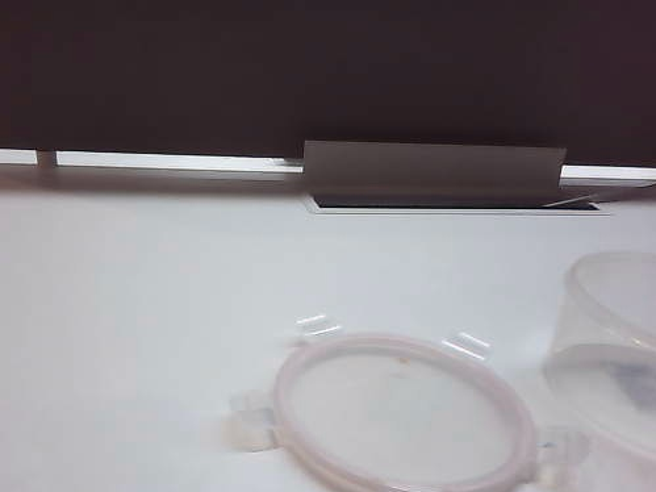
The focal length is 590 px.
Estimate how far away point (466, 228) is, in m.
0.679
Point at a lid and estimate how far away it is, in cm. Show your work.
Position in the image: (404, 420)
Edge pixels: (274, 402), (534, 438)
Span in the image = √((534 - 274)² + (438 - 402)²) = 262 px
Actual span ≈ 15.7 cm
Depth = focal length · actual span / span in the image = 590 · 15.7 / 262 = 35.4 cm
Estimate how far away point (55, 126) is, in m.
0.714
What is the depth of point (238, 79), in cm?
71.5
